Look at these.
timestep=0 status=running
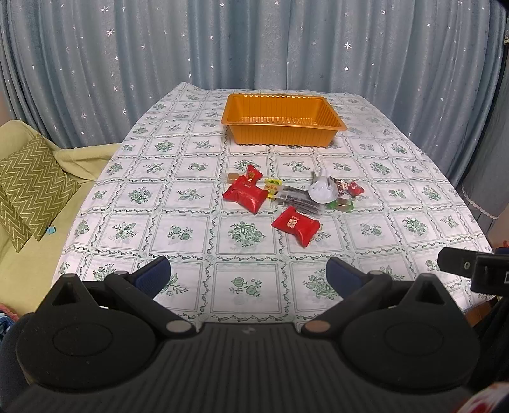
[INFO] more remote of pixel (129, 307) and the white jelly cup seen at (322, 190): The white jelly cup seen at (322, 190).
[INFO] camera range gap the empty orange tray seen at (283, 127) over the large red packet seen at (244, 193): 4 inches.
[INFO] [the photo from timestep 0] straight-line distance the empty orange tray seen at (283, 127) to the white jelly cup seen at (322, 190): 7 inches.
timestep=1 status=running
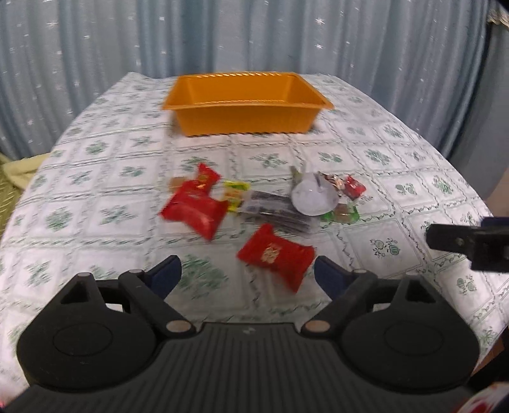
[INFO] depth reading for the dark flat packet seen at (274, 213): 10 inches.
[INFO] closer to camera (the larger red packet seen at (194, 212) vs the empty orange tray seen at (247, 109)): The larger red packet.
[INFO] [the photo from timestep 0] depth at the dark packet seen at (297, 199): 15 inches.
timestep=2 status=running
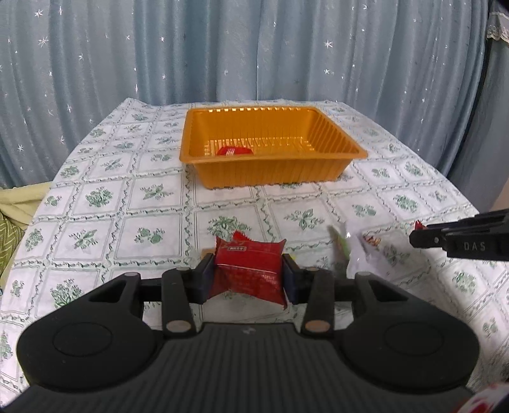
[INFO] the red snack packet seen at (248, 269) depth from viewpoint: 5 inches.
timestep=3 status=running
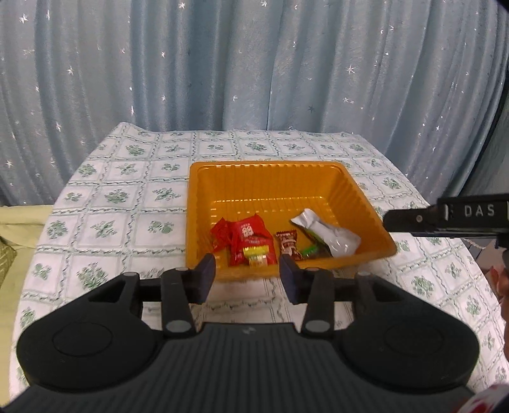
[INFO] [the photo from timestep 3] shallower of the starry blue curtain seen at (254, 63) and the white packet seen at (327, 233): The white packet.
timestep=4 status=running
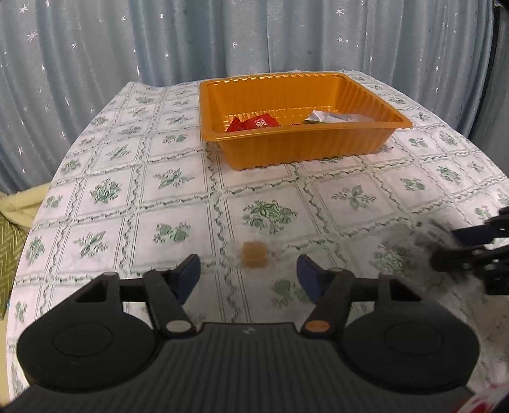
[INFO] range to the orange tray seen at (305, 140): 10 inches.
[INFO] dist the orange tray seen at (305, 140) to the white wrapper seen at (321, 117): 5 inches.
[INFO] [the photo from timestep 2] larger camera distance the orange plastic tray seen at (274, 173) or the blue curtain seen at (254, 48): The blue curtain.
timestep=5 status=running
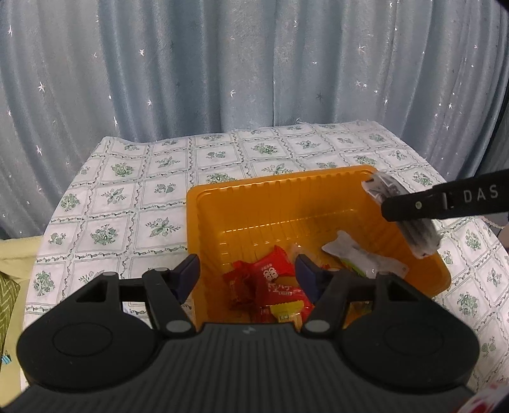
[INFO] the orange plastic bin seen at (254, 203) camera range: 12 inches.
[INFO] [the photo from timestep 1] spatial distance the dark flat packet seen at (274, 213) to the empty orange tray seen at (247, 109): 7 inches.
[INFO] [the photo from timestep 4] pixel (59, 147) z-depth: 25 inches.
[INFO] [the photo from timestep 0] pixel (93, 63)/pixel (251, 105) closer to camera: Pixel (251, 105).
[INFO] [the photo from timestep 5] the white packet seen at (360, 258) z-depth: 10 inches.
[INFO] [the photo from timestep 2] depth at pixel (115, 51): 21 inches.
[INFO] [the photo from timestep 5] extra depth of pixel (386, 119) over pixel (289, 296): 20 inches.
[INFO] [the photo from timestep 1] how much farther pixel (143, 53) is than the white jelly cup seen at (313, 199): 16 inches.
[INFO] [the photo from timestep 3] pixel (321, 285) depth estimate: 3 inches.
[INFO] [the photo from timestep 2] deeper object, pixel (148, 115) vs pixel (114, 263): Pixel (148, 115).
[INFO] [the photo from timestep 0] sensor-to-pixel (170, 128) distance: 24 inches.
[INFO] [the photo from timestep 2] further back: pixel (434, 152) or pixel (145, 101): Pixel (434, 152).
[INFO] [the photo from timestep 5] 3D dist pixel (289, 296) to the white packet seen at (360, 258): 4 inches.
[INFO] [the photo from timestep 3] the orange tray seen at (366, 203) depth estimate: 13 inches.
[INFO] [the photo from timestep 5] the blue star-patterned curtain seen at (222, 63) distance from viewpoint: 18 inches.
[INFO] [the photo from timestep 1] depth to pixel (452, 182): 13 inches.
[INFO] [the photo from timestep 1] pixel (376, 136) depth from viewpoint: 16 inches.
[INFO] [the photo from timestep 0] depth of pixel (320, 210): 15 inches.
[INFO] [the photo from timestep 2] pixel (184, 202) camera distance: 13 inches.
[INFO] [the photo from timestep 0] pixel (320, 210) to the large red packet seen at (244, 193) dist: 5 inches.
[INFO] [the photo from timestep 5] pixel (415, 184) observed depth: 16 inches.
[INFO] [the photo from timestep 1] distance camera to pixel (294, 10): 25 inches.
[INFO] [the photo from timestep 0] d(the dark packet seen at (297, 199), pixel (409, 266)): 8 inches.
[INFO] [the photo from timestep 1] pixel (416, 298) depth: 3 inches.
